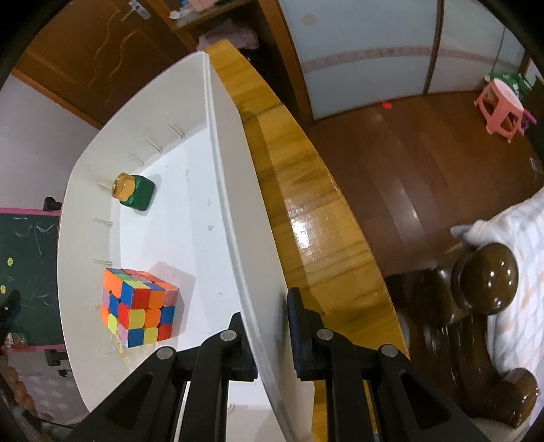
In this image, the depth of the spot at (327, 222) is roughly six inches.
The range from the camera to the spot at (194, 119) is eight inches.
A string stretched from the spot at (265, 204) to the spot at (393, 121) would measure forty inches.
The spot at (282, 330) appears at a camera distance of four inches.
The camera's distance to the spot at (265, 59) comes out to twenty-seven inches.
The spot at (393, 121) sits thirty-one inches from the camera.
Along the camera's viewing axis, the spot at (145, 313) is five inches out.
